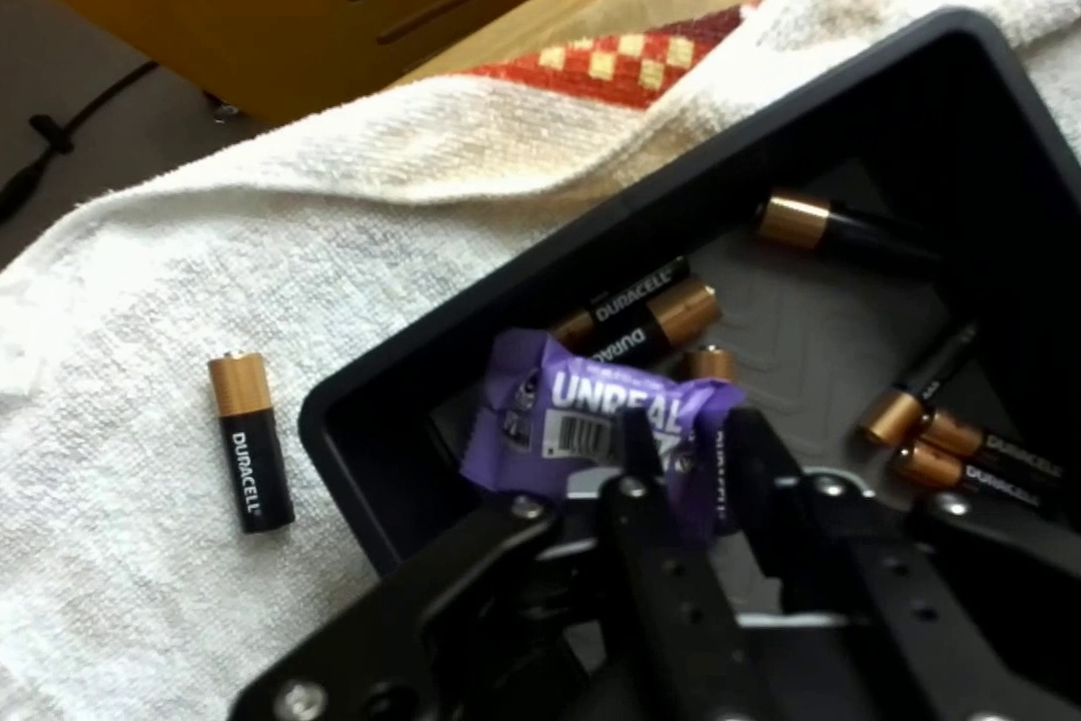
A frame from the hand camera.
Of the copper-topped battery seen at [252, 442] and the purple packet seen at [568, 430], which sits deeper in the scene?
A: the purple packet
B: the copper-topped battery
B: the copper-topped battery
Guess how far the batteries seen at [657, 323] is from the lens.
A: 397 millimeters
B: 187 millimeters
B: 187 millimeters
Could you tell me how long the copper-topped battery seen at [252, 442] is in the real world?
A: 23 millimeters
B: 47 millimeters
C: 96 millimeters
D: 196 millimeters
B: 47 millimeters
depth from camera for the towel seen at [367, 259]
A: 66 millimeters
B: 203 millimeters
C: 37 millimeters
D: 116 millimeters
B: 203 millimeters
